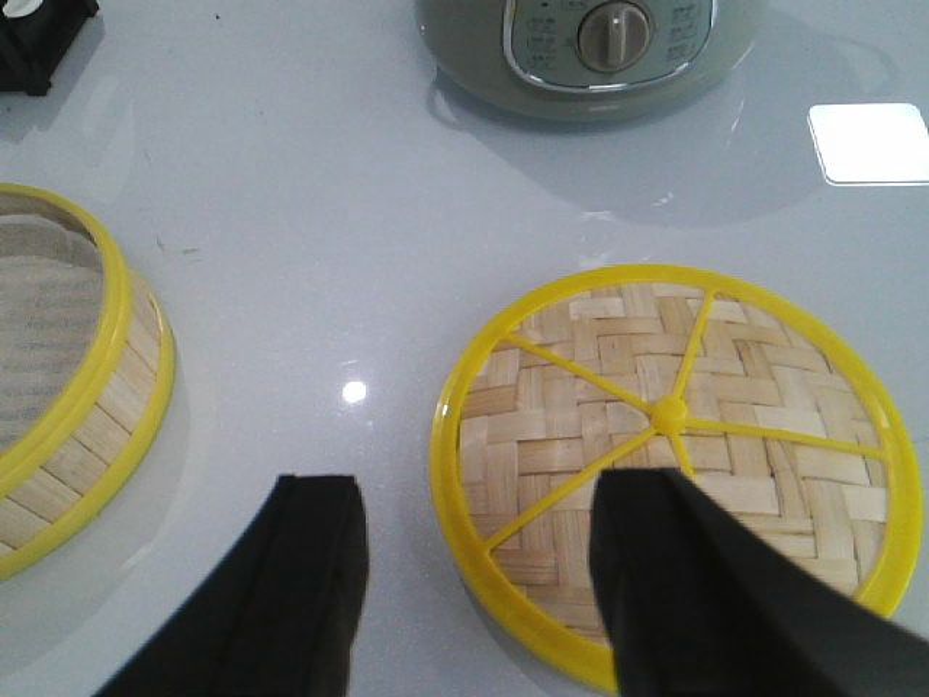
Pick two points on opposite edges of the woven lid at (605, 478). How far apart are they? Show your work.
Physical size ≈ 22.2 cm
Edges: (442, 524), (889, 400)
Apparent size = √((889 − 442)² + (524 − 400)²) = 464 px
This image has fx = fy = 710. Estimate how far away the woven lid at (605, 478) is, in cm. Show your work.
Depth = focal length × physical size / apparent size = 710 × 22.2 / 464 = 34.0 cm
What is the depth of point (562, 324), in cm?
38.1
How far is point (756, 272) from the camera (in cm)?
42.3
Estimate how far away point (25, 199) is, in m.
0.42
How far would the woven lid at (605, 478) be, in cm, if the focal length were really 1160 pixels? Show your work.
Depth = focal length × physical size / apparent size = 1160 × 22.2 / 464 = 55.5 cm
